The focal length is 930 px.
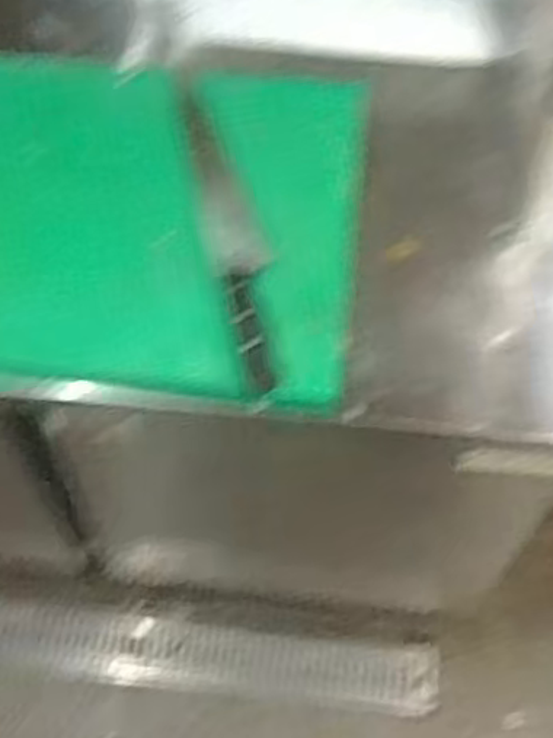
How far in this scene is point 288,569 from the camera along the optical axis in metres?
1.475

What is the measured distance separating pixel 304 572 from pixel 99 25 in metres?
0.862

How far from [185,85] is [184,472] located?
2.226 ft

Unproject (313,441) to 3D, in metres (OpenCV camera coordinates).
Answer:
(0.057, 0.112, 1.469)

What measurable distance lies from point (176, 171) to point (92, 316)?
18.0 cm

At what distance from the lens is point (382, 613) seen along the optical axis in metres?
1.463

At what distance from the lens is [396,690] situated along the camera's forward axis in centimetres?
143.6

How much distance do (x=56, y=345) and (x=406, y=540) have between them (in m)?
0.791

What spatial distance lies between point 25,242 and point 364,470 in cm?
75.3

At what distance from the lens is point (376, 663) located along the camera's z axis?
4.749ft

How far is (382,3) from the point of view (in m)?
1.167

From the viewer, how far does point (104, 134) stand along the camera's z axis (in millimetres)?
953

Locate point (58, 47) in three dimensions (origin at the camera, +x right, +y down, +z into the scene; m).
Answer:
(-0.278, -0.411, 1.159)

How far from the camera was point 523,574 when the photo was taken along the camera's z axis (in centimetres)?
144.3

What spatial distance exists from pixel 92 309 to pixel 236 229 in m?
0.159

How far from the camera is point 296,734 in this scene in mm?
1418

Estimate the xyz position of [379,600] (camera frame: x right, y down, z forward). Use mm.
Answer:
(158, 356, 1465)

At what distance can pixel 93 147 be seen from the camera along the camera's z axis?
0.946m
